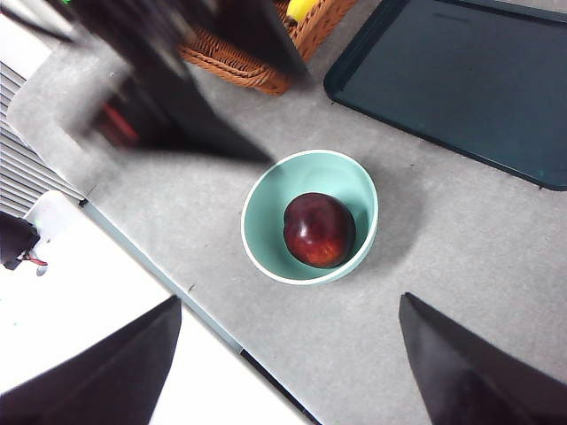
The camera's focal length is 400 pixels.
- Hey, which is nearer the camera, the plum at <318, 228> or the spot at <43, 231>?
- The plum at <318, 228>.
- Hey, which is nearer the camera, the spot at <296, 204> or the spot at <182, 119>?
- The spot at <182, 119>.
- Between the plum at <318, 228> and the spot at <462, 305>, what's the distance? No need to be exact.
- Roughly 13 centimetres.
- Camera-to-spot at <236, 389> range? No need to be exact.
- Roughly 35 centimetres.
- At what distance from the camera does the spot at <539, 133> appear? No need to be exact.
- Roughly 33 centimetres.
- How far is the spot at <462, 305> from me, looking through this camera? No need to be exact.
- Roughly 31 centimetres.
- How far are the spot at <236, 389> and the spot at <182, 119> from each other? No need to be exact.
- Roughly 25 centimetres.
